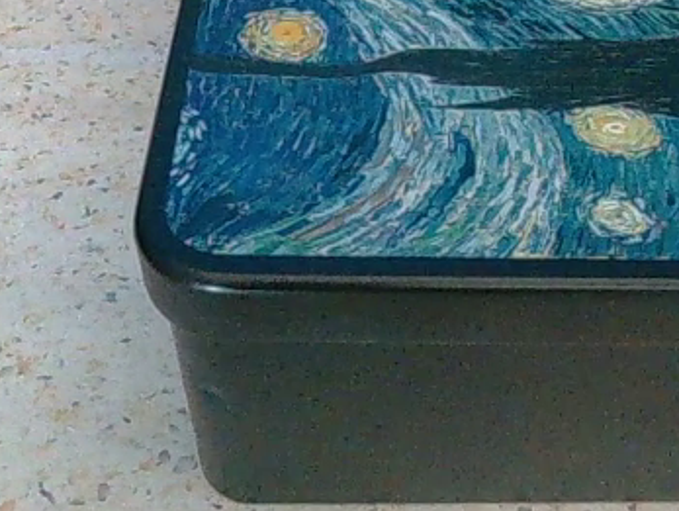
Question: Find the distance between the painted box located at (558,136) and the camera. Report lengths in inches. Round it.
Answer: roughly 5 in

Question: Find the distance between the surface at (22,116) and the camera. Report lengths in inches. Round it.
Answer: roughly 10 in

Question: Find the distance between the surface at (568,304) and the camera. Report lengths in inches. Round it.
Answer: roughly 4 in

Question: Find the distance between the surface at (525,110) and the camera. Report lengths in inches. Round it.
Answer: roughly 5 in

